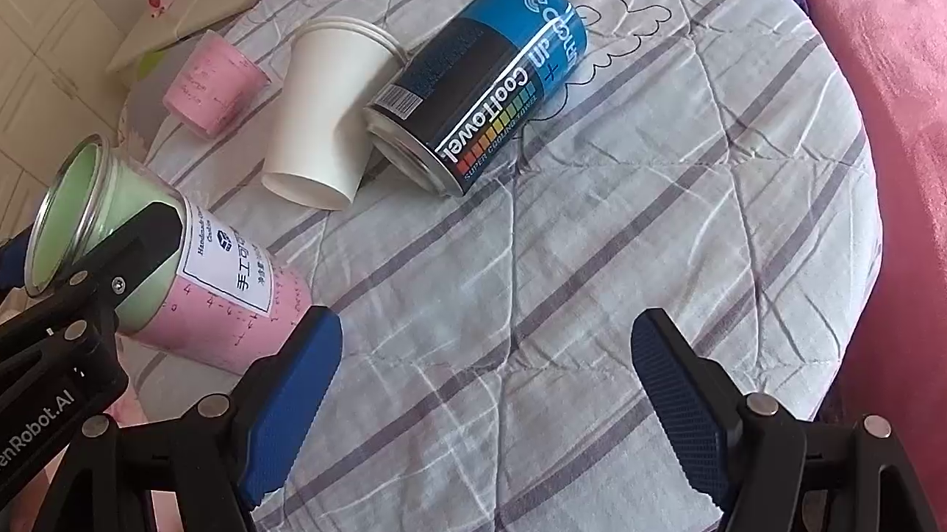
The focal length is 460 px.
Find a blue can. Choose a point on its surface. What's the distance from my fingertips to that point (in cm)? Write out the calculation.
Where the fingertips would meet: at (487, 323), depth ≈ 12.9 cm
Blue can: at (494, 63), depth ≈ 19.6 cm
Forward = object depth − fingertip depth = 19.6 − 12.9 = 6.7 cm
Right of the fingertips ≈ 0.4 cm
Down from the fingertips ≈ -9.6 cm
Straight-line distance = √(forward² + right² + down²) = √(6.7² + 0.4² + (-9.6)²) = 11.7 cm
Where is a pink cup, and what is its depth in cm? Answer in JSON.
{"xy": [217, 79], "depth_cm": 28.1}
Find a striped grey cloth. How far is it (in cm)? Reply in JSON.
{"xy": [486, 444], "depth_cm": 16.4}
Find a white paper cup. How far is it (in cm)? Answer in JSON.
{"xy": [318, 149], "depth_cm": 21.0}
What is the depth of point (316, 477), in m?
0.171
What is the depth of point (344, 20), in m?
0.225
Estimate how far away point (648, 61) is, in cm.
24.0
